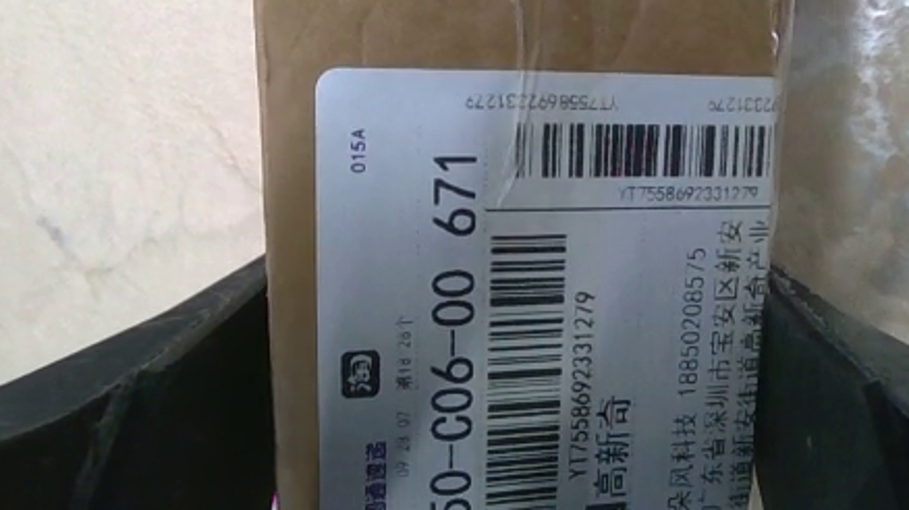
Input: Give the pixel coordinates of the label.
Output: (x=534, y=316)
